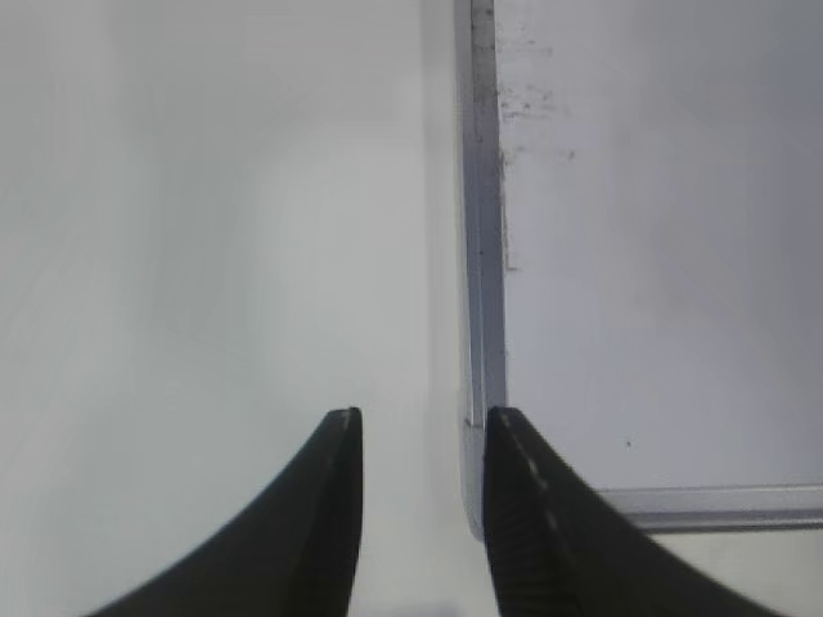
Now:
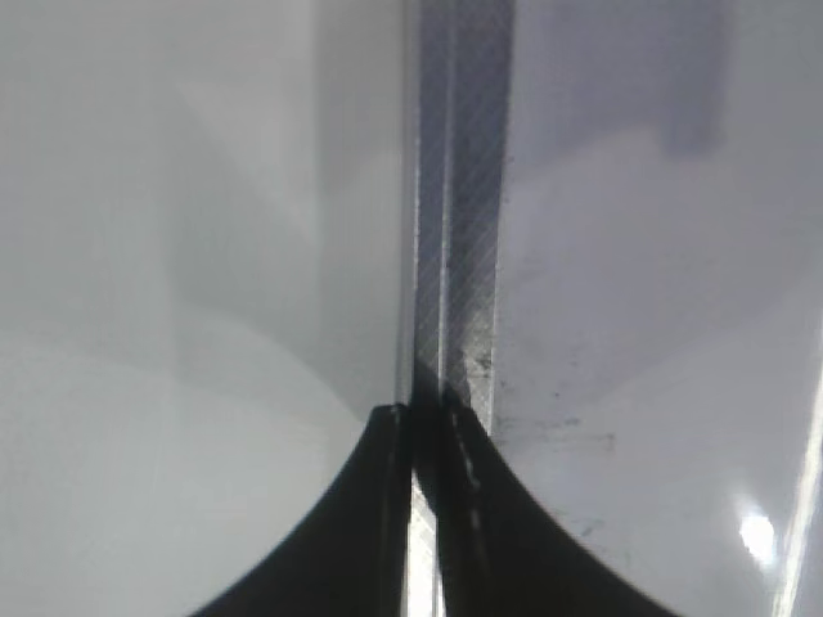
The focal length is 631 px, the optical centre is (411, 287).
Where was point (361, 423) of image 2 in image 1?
[444, 73]
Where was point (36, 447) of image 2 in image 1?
[308, 80]
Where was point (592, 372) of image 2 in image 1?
[548, 43]
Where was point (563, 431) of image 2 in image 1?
[538, 72]
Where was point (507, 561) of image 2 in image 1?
on the gripper
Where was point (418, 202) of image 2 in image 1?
out of view
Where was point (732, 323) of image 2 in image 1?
[611, 21]
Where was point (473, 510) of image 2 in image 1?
on the gripper
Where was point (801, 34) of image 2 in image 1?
out of view
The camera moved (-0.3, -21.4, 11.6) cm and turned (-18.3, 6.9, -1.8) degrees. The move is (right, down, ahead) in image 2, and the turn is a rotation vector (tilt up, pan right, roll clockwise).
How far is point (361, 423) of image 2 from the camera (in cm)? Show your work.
Same point in image 1: (444, 73)
Lens distortion: small
With the camera's turn undone = (444, 73) rotated by (18.3, -6.9, 1.8) degrees = (378, -189)
Disparity in y = -189 − 423 = -612 px
Pixels from centre = -189 − 287 = -476 px
Depth = (focal length × move down − pixels from centre × move ahead) ÷ disparity = (631 × (-21.4) − (-476) × 11.6) ÷ (-612) = (-13503.4 − (-5521.6)) ÷ (-612) = -7981.8 ÷ (-612) = 13.0 cm
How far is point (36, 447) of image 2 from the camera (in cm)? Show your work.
Same point in image 1: (308, 80)
Lens distortion: small
With the camera's turn undone = (308, 80) rotated by (18.3, -6.9, 1.8) degrees = (212, -196)
Disparity in y = -196 − 447 = -643 px
Pixels from centre = -196 − 287 = -483 px
Depth = (focal length × move down − pixels from centre × move ahead) ÷ disparity = (631 × (-21.4) − (-483) × 11.6) ÷ (-643) = (-13503.4 − (-5602.8)) ÷ (-643) = -7900.6 ÷ (-643) = 12.3 cm
